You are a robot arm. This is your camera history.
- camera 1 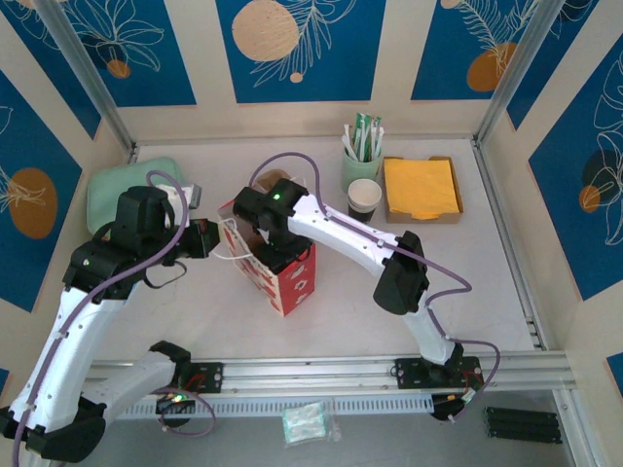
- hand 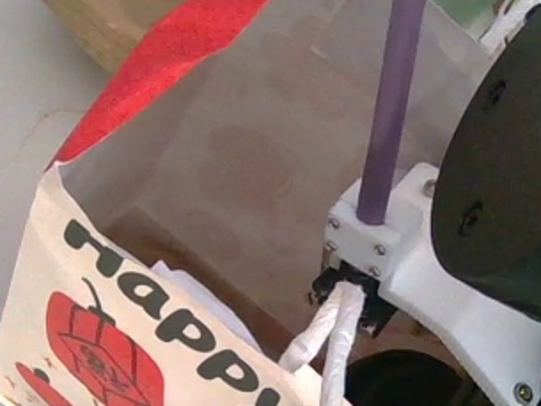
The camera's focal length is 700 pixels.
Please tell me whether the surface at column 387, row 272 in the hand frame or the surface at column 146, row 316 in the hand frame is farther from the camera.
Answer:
surface at column 387, row 272 in the hand frame
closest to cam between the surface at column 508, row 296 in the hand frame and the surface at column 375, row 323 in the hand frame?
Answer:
surface at column 508, row 296 in the hand frame
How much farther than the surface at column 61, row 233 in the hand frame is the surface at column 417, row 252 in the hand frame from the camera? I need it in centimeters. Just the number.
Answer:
3.9
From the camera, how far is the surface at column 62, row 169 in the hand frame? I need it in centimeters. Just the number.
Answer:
14.2
